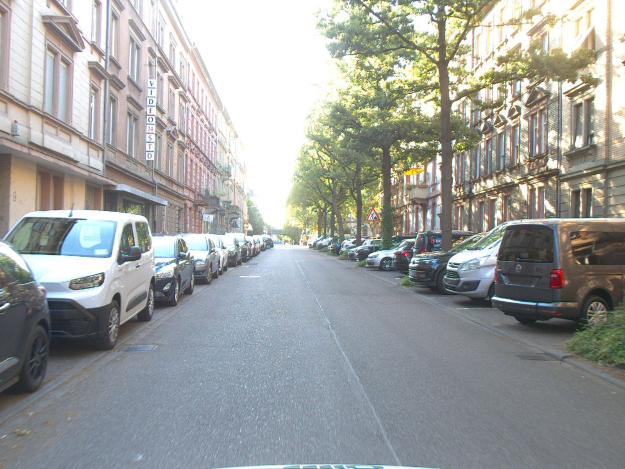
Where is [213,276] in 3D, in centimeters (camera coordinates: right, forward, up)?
(-313, 1982, -124)

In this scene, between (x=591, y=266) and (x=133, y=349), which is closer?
(x=133, y=349)

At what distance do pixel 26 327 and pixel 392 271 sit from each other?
24.3m

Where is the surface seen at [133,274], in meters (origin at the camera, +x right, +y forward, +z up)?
(-2.66, 9.30, -0.56)

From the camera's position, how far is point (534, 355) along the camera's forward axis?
349 inches

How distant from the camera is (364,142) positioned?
30.8 metres

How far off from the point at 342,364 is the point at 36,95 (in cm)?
1531

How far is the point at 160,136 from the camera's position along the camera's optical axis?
38346 millimetres

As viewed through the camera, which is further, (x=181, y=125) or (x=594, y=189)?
(x=181, y=125)

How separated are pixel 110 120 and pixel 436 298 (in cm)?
1733

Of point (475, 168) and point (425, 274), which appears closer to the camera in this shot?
point (425, 274)

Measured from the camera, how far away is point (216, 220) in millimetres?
68966

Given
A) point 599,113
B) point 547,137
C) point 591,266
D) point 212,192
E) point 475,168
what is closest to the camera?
point 591,266

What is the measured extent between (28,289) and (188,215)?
4490 centimetres

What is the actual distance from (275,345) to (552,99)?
24.5 meters

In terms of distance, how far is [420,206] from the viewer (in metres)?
57.2

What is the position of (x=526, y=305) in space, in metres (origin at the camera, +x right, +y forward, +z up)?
(3.64, 10.81, -1.15)

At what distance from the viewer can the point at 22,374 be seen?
5.76 m

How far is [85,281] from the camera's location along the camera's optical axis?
777cm

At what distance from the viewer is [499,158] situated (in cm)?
3687

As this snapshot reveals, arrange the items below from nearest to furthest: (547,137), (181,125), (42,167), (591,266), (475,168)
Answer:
(591,266) < (42,167) < (547,137) < (475,168) < (181,125)

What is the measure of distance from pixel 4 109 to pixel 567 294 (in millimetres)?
14775

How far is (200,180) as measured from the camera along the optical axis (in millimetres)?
57296
